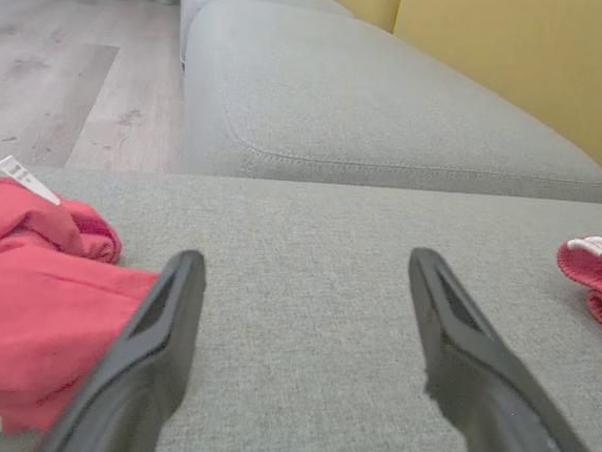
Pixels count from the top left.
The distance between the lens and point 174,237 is 0.302 meters.
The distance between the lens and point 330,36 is 1.092 meters.
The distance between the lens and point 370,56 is 0.974 meters.
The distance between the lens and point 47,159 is 1.191 meters.
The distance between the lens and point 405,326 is 0.257 meters.
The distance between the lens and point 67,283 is 0.185 meters.
